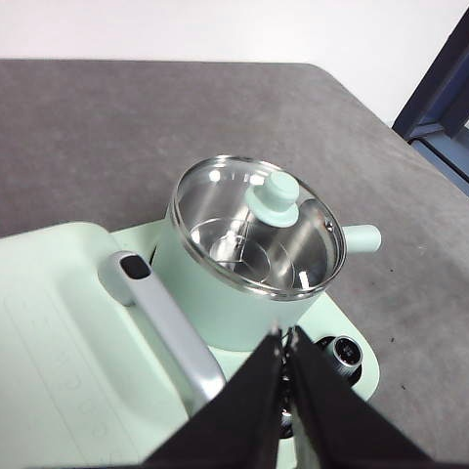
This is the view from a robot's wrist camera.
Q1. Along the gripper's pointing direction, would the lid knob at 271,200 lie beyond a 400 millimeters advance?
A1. no

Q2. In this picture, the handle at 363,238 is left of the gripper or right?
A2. right

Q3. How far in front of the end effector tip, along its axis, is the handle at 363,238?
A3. 13.3 inches

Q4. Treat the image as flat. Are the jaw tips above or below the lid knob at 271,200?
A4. below

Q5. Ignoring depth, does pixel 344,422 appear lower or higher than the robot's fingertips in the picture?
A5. lower

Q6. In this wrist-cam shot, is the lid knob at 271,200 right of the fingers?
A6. no

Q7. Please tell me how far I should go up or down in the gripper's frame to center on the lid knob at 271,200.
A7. down 1.1 inches

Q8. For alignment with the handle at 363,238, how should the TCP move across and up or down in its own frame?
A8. right 3.3 inches, down 3.9 inches

